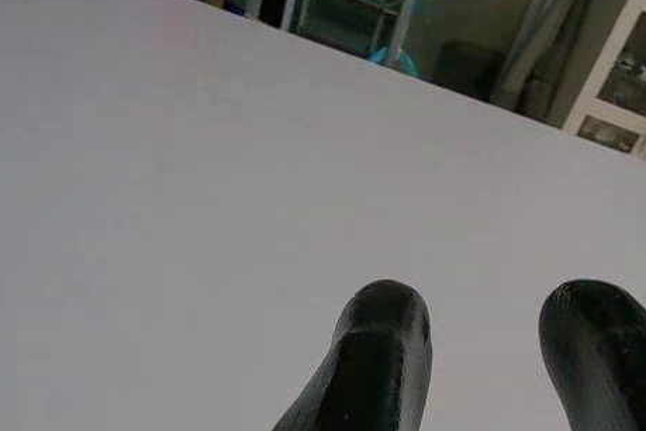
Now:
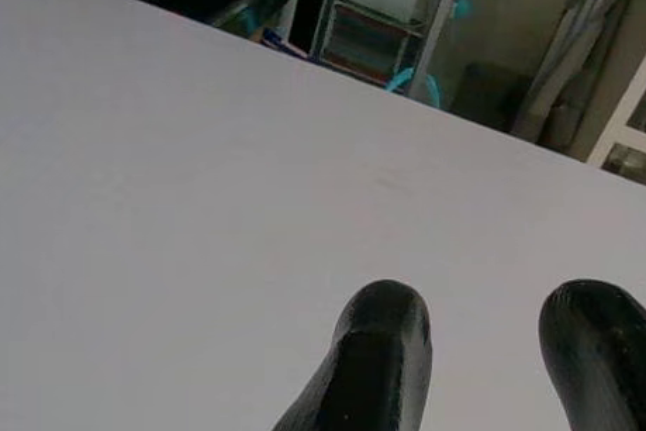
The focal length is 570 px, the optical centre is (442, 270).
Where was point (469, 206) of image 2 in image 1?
[379, 142]
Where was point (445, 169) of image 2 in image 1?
[363, 111]
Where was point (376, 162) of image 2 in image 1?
[291, 102]
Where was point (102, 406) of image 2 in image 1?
out of view
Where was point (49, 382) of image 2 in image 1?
out of view
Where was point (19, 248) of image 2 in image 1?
out of view
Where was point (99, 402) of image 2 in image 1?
out of view
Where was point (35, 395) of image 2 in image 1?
out of view
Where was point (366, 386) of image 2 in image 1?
on the gripper
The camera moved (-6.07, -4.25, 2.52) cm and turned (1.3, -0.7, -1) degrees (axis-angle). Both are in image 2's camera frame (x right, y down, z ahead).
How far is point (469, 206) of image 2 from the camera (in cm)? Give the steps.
Same point in image 1: (379, 142)
Lens distortion: small
Without the rotation = (379, 142) rotated by (-1.3, 0.7, 1) degrees = (388, 155)
Disparity in x = 388 - 469 = -81 px
Pixels from centre = 388 - 442 = -54 px
Depth = (focal length · move right - pixels from centre · move ahead) / disparity = (570 · (-6.07) - (-54) · 2.52) / (-81) = (-3459.9 - (-136.08)) / (-81) = -3323.82 / (-81) = 41.0 cm
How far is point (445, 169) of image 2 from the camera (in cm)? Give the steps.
Same point in image 1: (363, 111)
Lens distortion: small
Without the rotation = (363, 111) rotated by (-1.3, 0.7, 1) degrees = (373, 124)
Disparity in x = 373 - 445 = -72 px
Pixels from centre = 373 - 442 = -69 px
Depth = (focal length · move right - pixels from centre · move ahead) / disparity = (570 · (-6.07) - (-69) · 2.52) / (-72) = (-3459.9 - (-173.88)) / (-72) = -3286.02 / (-72) = 45.6 cm
